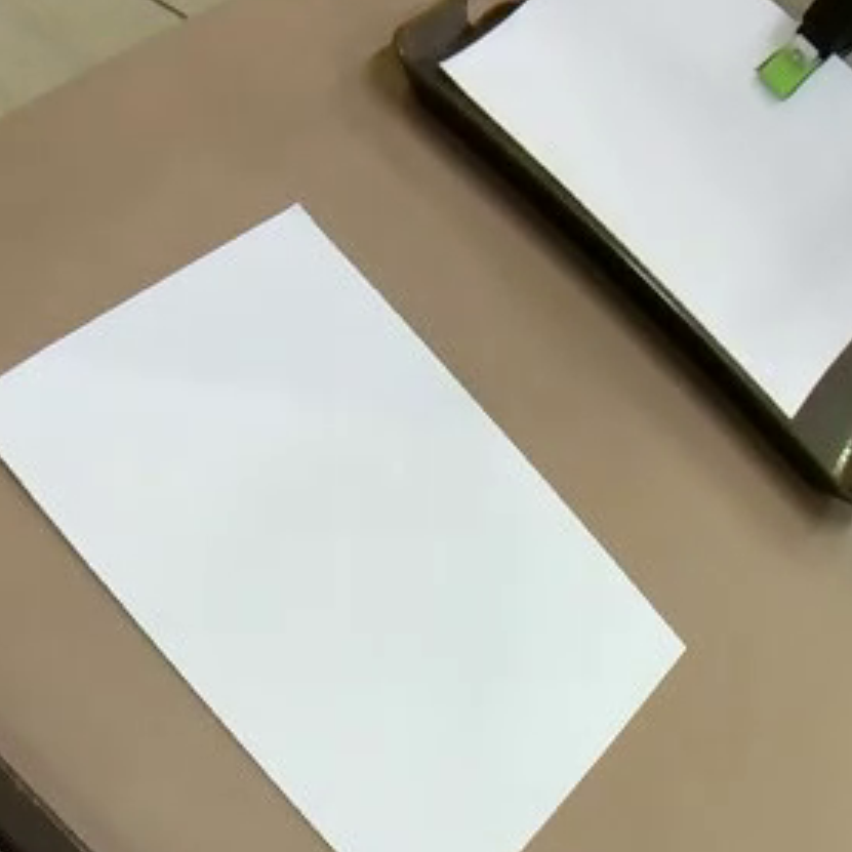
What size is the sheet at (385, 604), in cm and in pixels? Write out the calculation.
True size ≈ 29.3 cm
Endpoints: (127, 306), (558, 803)
Size in pixels = √((558 − 127)² + (803 − 306)²) = 658 px
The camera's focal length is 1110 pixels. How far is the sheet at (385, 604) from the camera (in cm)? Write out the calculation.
Depth = focal length × true size ÷ size in pixels = 1110 × 29.3 ÷ 658 = 49.4 cm
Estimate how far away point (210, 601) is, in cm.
44.9
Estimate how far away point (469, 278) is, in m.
0.56
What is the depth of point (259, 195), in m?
0.53
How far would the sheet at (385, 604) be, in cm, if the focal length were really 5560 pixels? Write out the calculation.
Depth = focal length × true size ÷ size in pixels = 5560 × 29.3 ÷ 658 = 247.6 cm
